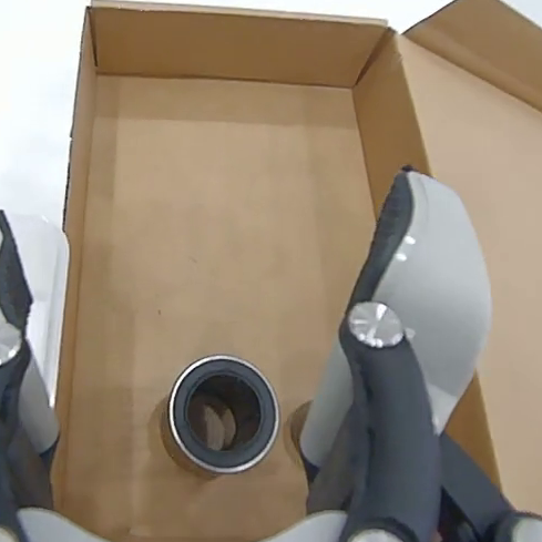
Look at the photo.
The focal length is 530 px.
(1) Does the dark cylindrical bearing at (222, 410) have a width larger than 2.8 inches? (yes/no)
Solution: no
